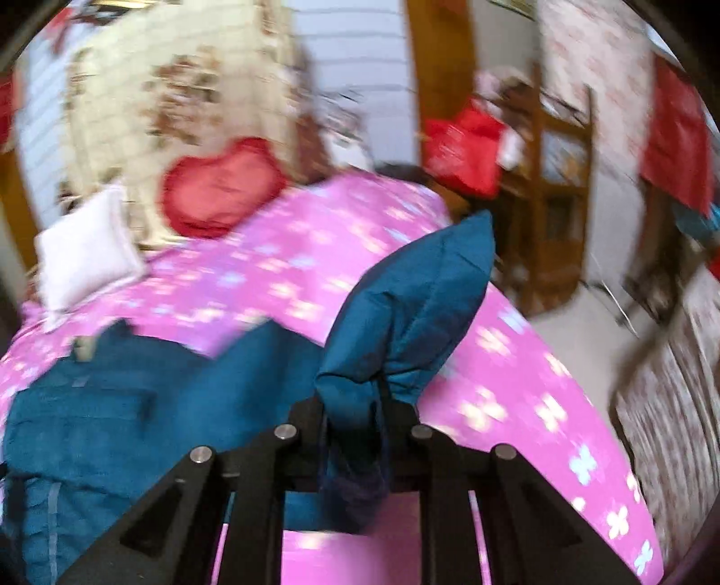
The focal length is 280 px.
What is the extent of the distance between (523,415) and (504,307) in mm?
176

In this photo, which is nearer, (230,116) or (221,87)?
(221,87)

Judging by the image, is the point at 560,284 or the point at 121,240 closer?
the point at 121,240

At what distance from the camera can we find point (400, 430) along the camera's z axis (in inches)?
3.10

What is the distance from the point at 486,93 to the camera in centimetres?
64.6

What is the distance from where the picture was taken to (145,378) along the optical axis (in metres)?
0.287

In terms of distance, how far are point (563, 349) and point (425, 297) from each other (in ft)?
3.469

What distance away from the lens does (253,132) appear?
2.500 ft

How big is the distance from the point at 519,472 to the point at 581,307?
1336 millimetres

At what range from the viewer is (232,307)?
1.409 feet

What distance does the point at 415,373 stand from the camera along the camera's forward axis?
0.366 ft

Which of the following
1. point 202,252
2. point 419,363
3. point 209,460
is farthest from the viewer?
point 202,252

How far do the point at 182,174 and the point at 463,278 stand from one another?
3.217ft

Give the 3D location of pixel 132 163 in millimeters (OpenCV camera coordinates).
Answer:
(-732, -492, 626)

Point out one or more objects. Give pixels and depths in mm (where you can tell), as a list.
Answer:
- jacket [134, 405]
- red bag [463, 149]: 751 mm

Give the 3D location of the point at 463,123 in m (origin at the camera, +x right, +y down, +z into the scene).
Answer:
(0.389, -0.620, 0.715)

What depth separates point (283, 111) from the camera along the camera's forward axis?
2.134 ft

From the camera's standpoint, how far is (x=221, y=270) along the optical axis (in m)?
0.531
